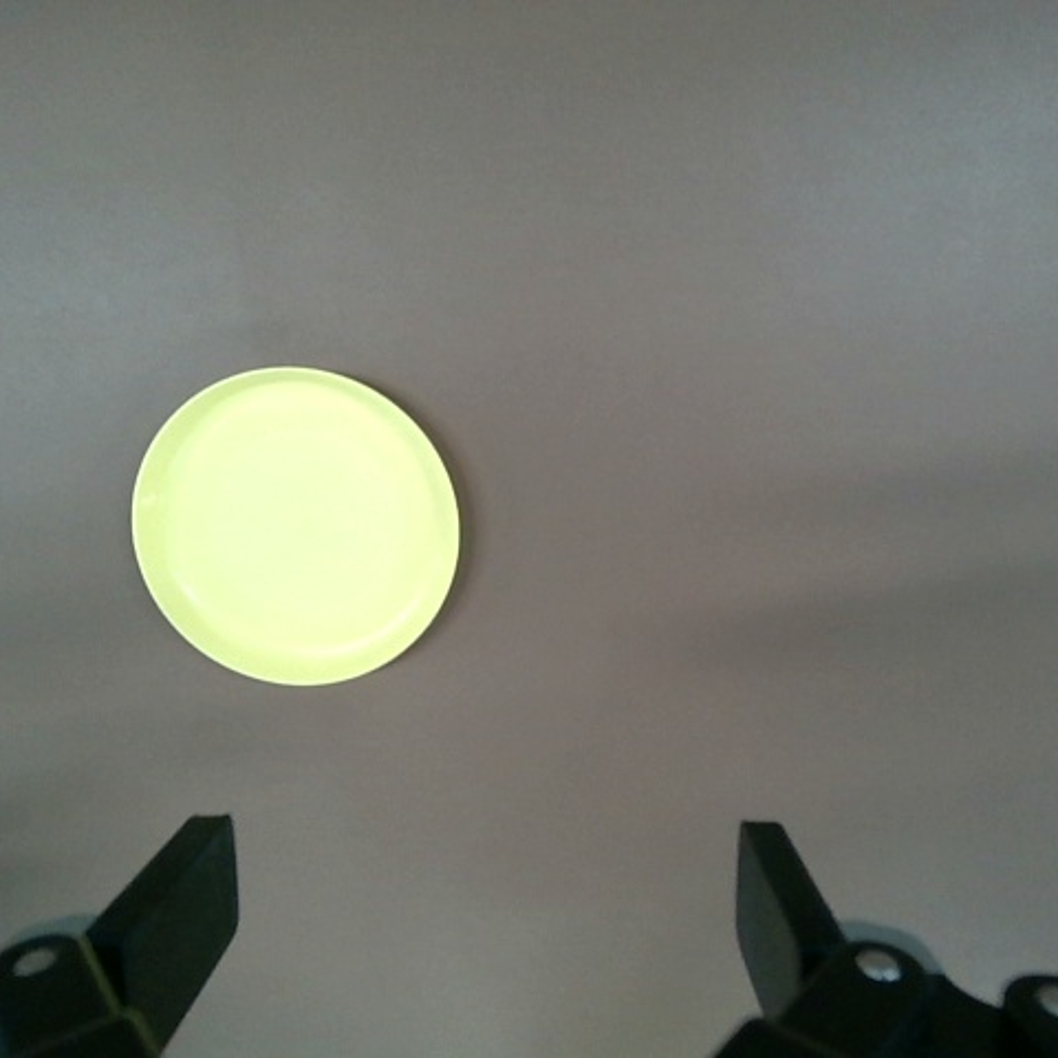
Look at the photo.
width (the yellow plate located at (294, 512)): 18.6 cm
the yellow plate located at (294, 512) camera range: 49.7 cm
